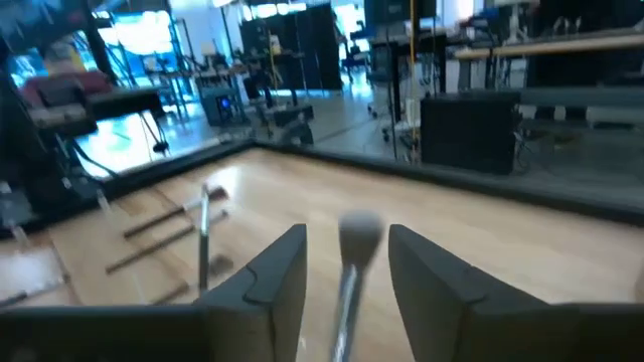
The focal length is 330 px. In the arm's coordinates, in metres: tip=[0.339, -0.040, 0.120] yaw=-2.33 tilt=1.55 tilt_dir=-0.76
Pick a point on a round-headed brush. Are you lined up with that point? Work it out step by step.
Round-headed brush: at (358, 241)
Spot straight below the gripper: below the image
Offset right in the image ≈ 0.004 m
Offset up in the image ≈ 0.028 m
Image right, in the arm's axes = (cos(yaw), sin(yaw)) = (cos(-2.33), sin(-2.33)) = (-0.688, -0.725)
Image up, in the arm's axes = (-sin(yaw), cos(yaw)) = (0.725, -0.688)
Move = offset right × image right + offset up × image up = 0.004 × (-0.688, -0.725) + 0.028 × (0.725, -0.688) = (0.018, -0.022) m
Target = tip + move = (0.339, -0.040) + (0.018, -0.022) = (0.357, -0.062) m
Length of the move = √(0.018² + (-0.022)²) = 0.028 m
Lined up (within 0.02 m)? 0.028 ≥ 0.02, so no
